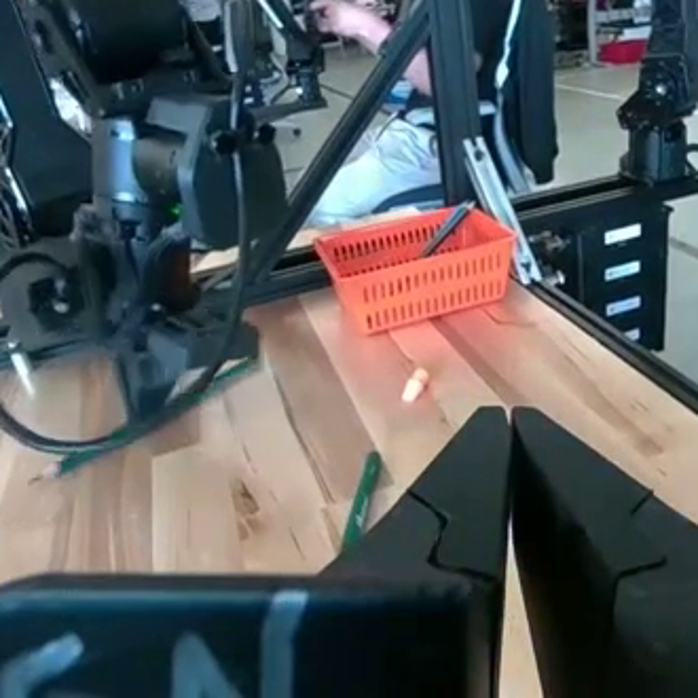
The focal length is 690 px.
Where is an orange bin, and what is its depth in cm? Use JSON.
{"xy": [400, 288], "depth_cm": 53.6}
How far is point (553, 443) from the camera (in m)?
0.09
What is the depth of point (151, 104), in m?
0.36
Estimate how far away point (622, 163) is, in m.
0.79
